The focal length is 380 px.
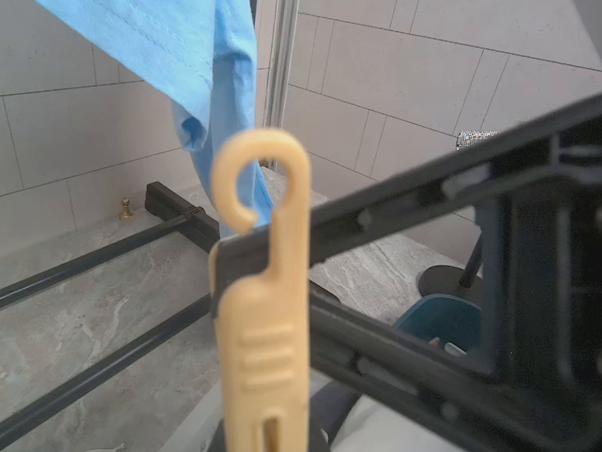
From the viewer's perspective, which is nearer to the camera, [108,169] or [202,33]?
[202,33]

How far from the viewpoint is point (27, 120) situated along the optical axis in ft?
1.486

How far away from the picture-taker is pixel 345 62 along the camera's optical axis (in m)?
0.734

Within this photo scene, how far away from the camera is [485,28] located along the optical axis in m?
0.600

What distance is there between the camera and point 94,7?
145 millimetres

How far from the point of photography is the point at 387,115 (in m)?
0.725

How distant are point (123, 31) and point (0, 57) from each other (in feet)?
1.298

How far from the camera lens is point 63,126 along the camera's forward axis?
19.40 inches

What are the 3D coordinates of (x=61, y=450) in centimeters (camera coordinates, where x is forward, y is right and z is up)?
(30.4, -20.1, -17.6)

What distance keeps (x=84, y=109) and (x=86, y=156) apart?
67mm

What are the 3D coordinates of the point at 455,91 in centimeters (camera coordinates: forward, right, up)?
(64.9, 25.6, 21.2)

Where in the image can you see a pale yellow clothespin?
[263,327]

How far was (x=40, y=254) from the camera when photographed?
48.8 centimetres

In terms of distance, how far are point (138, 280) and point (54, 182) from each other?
0.194 meters

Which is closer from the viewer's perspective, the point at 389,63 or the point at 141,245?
the point at 141,245

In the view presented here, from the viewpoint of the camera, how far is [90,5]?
144 millimetres

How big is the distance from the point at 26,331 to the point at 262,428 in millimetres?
439
